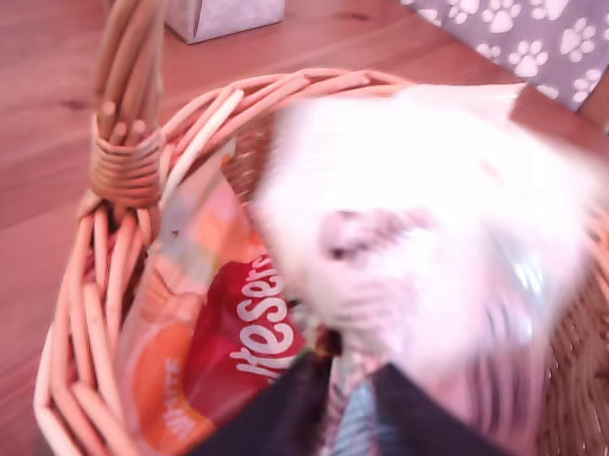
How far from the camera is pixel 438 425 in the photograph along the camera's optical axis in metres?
0.091

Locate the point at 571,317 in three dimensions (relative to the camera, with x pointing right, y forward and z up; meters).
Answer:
(0.093, 0.183, -0.031)

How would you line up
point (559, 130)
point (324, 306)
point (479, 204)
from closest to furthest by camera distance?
point (324, 306) → point (479, 204) → point (559, 130)

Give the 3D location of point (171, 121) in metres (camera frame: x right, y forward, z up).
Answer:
(-0.047, 0.194, 0.037)

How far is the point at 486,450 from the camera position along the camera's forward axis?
82 mm

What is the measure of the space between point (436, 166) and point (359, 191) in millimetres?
29

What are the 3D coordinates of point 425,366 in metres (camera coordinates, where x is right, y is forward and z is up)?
(0.031, 0.134, -0.035)

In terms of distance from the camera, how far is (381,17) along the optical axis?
528 millimetres

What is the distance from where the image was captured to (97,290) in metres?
0.141

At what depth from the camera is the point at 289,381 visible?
0.367ft

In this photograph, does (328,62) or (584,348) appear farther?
(328,62)

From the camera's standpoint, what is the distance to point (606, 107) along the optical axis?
1.489 ft

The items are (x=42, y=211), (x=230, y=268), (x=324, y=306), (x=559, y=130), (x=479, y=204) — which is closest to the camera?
(x=324, y=306)

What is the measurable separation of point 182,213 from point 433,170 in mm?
86

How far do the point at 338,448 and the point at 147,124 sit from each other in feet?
0.311

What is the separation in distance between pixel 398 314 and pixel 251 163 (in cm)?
10.6

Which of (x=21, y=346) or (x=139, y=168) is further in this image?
(x=21, y=346)

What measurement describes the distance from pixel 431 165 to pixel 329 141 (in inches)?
1.25

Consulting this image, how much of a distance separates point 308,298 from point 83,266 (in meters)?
0.061

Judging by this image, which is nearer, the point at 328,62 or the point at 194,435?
the point at 194,435

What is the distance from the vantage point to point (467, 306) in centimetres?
14.6

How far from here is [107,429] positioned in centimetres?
11.6

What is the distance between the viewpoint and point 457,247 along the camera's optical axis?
15.0 centimetres
